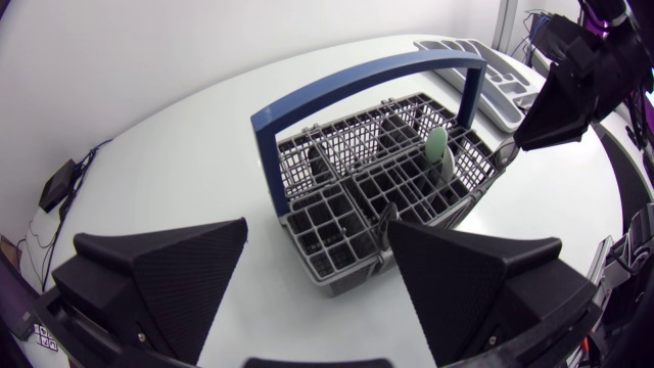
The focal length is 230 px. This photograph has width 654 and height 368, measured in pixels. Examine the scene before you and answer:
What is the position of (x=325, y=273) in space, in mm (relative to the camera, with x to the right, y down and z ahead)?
(6, 76, 152)

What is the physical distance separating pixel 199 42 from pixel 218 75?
0.121m

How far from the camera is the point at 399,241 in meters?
0.102

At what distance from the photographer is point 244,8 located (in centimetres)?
49.2

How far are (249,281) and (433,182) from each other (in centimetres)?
24.2

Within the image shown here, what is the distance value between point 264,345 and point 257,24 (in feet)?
2.287

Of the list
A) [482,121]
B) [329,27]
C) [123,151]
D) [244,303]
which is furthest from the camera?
[329,27]

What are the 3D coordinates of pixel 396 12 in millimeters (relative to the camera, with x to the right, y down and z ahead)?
(283, -549, 658)

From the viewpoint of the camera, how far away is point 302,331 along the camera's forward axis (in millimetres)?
216

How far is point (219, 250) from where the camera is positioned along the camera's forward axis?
8.3 centimetres

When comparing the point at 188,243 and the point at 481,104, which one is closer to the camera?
the point at 188,243

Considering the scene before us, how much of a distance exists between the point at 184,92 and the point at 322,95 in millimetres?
645

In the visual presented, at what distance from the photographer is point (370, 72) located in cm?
12.3

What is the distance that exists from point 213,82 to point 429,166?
641mm

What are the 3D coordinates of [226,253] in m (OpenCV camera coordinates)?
(-0.039, 0.037, 0.089)

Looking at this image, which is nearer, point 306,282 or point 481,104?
point 306,282

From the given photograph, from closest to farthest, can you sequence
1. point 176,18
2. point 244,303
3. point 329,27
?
point 244,303, point 176,18, point 329,27

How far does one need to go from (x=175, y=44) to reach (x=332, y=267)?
0.648 meters

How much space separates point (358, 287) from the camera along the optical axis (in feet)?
0.800

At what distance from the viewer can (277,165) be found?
0.463 feet

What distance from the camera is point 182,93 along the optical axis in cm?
58.7

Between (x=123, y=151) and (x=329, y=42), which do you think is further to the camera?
(x=329, y=42)

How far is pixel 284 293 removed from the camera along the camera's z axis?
0.248 meters
